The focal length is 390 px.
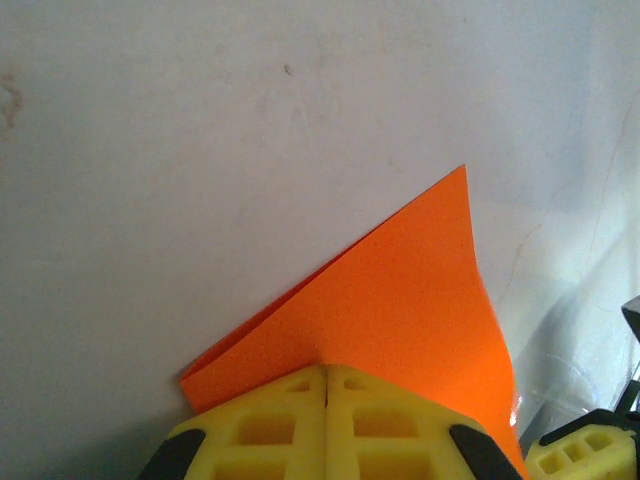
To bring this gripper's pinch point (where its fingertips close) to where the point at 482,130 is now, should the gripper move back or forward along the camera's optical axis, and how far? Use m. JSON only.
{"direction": "forward", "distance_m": 0.030}

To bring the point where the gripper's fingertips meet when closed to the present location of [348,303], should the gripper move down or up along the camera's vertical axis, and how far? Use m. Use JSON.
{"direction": "up", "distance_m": 0.019}

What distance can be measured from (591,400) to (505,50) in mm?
302

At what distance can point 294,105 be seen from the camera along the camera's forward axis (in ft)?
0.25

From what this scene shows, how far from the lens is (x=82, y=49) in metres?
0.05

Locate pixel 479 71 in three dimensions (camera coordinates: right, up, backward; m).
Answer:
(0.047, 0.050, -0.116)

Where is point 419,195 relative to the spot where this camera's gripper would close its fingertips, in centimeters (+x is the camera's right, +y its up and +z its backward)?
(2.5, 4.7, -1.4)

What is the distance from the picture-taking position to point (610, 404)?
362mm

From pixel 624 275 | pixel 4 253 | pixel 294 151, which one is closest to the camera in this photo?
pixel 4 253

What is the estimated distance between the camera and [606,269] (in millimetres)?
263

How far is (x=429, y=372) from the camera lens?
5.03 inches

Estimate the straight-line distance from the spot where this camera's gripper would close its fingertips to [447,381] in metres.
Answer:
0.06

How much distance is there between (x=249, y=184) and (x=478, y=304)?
0.345ft

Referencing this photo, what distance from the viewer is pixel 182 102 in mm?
62

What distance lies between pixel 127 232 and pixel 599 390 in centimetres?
38.7

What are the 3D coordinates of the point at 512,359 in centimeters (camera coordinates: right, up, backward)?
(8.7, -5.4, -17.7)

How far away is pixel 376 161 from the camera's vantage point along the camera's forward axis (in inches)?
3.69

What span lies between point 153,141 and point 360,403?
57 mm

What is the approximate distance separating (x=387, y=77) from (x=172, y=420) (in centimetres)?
8.5

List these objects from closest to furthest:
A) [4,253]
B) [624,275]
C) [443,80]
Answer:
[4,253]
[443,80]
[624,275]

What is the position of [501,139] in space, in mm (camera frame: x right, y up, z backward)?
(61, 34, -132)

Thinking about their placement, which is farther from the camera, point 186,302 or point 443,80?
point 443,80

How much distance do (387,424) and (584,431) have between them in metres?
0.17

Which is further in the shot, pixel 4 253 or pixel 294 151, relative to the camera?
pixel 294 151

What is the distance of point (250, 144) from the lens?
0.07 metres

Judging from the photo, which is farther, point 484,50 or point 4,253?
point 484,50

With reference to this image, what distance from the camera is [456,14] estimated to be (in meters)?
0.10
